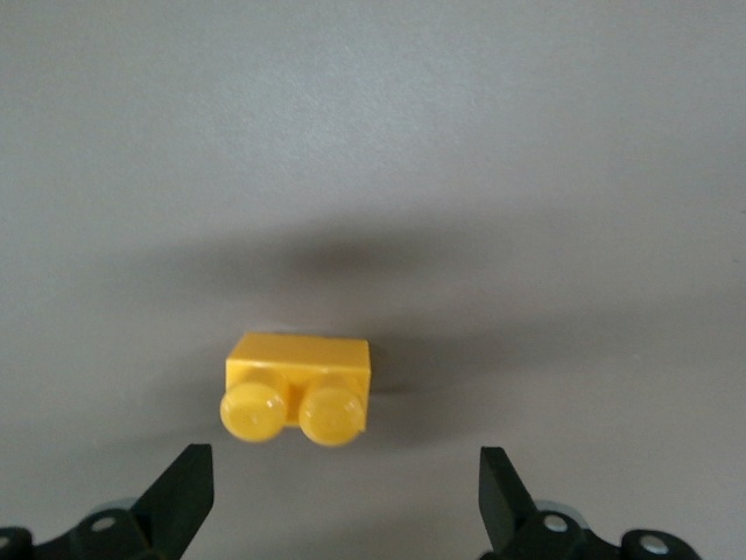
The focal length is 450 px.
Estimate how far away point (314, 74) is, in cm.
20.3
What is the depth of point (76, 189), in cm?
20.7
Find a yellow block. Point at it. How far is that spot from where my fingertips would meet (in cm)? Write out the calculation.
Where the fingertips would meet: at (348, 456), depth ≈ 16.4 cm
Yellow block: at (286, 379), depth ≈ 19.7 cm
Ahead = object depth - fingertip depth = 19.7 - 16.4 = 3.3 cm
Right of the fingertips ≈ -2.9 cm
Down from the fingertips ≈ -2.1 cm
Total distance = √(ahead² + right² + down²) = √(3.3² + (-2.9)² + (-2.1)²) = 4.9 cm
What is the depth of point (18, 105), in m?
0.198
